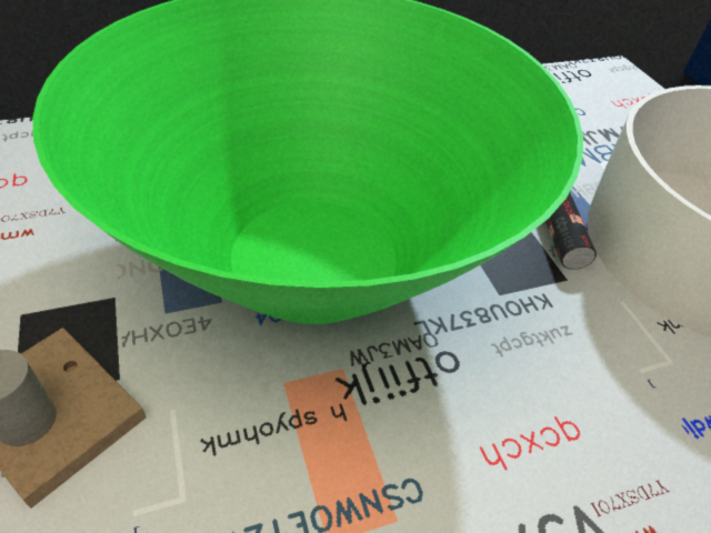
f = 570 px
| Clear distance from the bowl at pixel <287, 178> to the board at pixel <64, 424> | 6.1cm |
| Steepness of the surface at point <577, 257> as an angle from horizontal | 90° |
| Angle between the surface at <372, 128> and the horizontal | 56° |
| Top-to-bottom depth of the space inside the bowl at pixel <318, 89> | 10.9cm |
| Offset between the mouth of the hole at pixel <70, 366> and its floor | 0.5cm |
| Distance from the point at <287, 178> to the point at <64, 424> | 19.0cm |
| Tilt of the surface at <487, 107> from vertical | 30° |
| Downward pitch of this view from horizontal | 47° |
